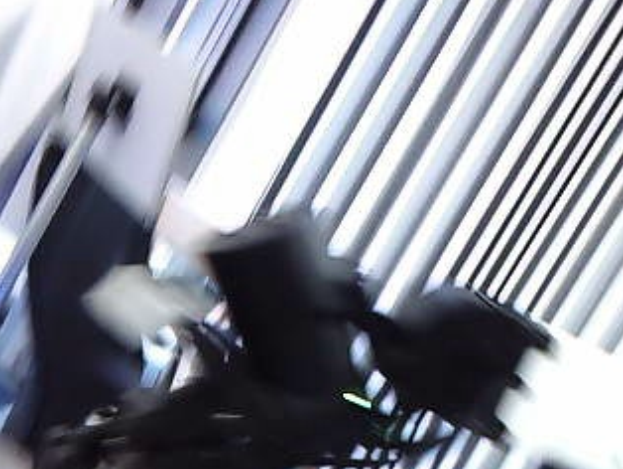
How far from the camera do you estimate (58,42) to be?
4.932 feet

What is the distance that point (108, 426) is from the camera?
45.8cm

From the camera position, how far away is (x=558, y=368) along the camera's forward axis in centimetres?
45.8

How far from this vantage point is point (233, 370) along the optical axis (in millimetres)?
453

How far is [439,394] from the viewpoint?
1.507ft

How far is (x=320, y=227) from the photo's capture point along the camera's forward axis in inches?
18.11

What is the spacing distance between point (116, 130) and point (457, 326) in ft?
3.848

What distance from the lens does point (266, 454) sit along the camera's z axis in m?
0.445

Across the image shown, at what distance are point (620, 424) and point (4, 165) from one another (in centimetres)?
130.5

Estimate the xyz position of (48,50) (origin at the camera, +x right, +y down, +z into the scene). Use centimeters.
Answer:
(-40.0, -28.0, 149.0)

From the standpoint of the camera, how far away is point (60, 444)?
0.462 meters

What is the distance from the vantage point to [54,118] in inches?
63.24

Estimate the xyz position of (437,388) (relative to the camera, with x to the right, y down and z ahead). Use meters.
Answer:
(0.065, 0.080, 0.460)

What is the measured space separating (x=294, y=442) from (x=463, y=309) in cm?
10.9

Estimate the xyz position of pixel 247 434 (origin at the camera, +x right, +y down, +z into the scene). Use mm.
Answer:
(-32, 98, 444)
